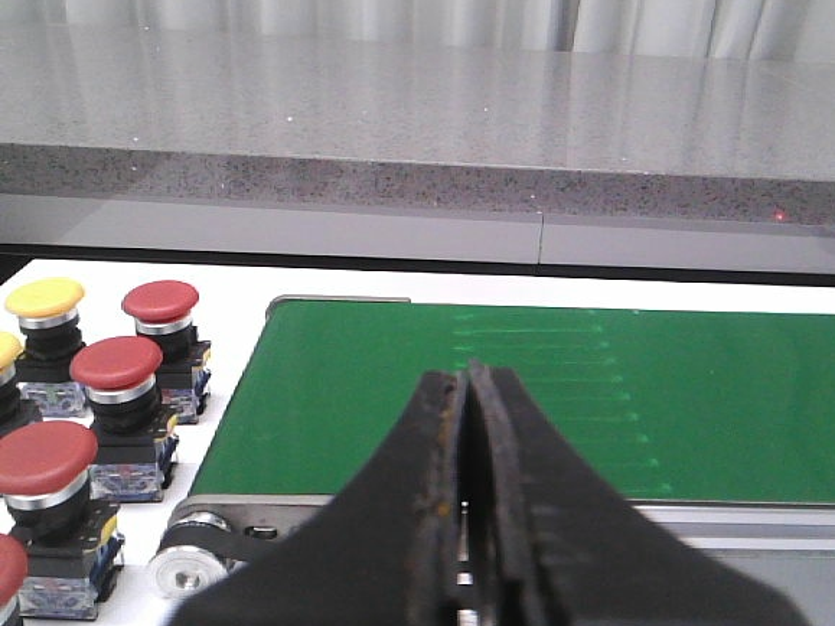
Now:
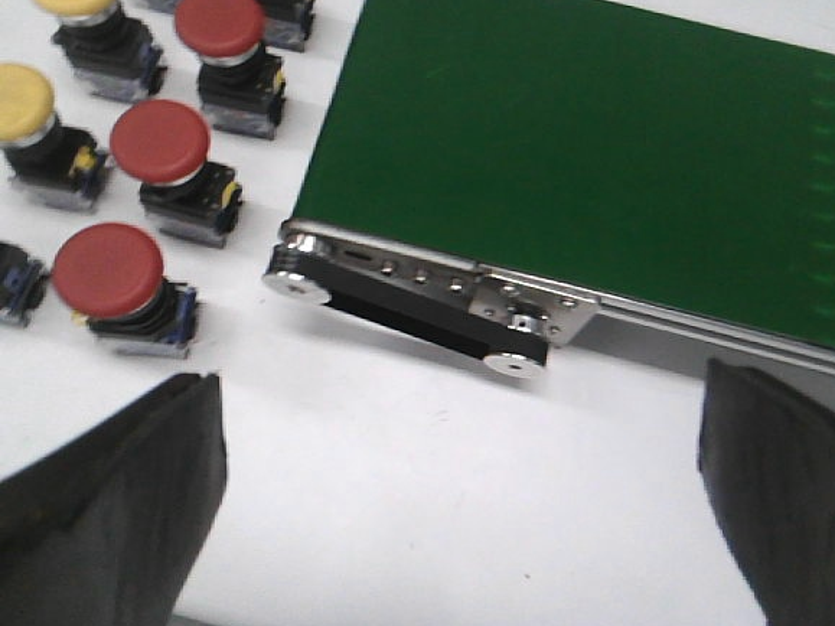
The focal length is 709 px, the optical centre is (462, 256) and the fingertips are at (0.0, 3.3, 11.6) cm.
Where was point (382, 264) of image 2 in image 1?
[288, 533]
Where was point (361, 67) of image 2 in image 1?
[255, 378]
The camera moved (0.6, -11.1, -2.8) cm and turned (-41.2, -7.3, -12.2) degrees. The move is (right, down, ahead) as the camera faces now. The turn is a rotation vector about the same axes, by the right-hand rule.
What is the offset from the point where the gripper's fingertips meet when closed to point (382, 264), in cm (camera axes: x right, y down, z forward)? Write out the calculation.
Same point in image 1: (288, 533)
Lens distortion: small
Without the rotation = (288, 533) rotated by (41.2, 7.3, 12.2) degrees = (387, -31)
Shift in y = -31 - 264 = -295 px
Pixels from centre = -31 - 256 = -287 px
Depth = (focal length × move down - pixels from centre × move ahead) / shift = (709 × (-11.1) - (-287) × (-2.8)) / (-295) = (-7869.9 - 803.6) / (-295) = -8673.5 / (-295) = 29.4 cm
Right of the camera = (x - centre x) × depth / focal length = (382 - 462) × 29.4 / 709 = -3.3 cm
Down from the camera = (y - centre y) × depth / focal length = (264 - 256) × 29.4 / 709 = 0.3 cm
From the fingertips = (right, down, depth) - fingertips = (-3.3, 0.3, 29.4) - (0.0, 3.3, 11.6) = (-3.3, -3.0, 17.8) cm
Would the fingertips close on that exact spot? no
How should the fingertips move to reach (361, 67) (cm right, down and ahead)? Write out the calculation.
Same point in image 1: (255, 378)
Lens distortion: small
Without the rotation = (255, 378) rotated by (41.2, 7.3, 12.2) degrees = (364, -217)
Shift in y = -217 - 67 = -284 px
Pixels from centre = -217 - 256 = -473 px
Depth = (focal length × move down - pixels from centre × move ahead) / shift = (709 × (-11.1) - (-473) × (-2.8)) / (-284) = (-7869.9 - 1324.4) / (-284) = -9194.3 / (-284) = 32.4 cm
Right of the camera = (x - centre x) × depth / focal length = (361 - 462) × 32.4 / 709 = -4.6 cm
Down from the camera = (y - centre y) × depth / focal length = (67 - 256) × 32.4 / 709 = -8.6 cm
From the fingertips = (right, down, depth) - fingertips = (-4.6, -8.6, 32.4) - (0.0, 3.3, 11.6) = (-4.6, -11.9, 20.8) cm
Would the fingertips close on that exact spot? no
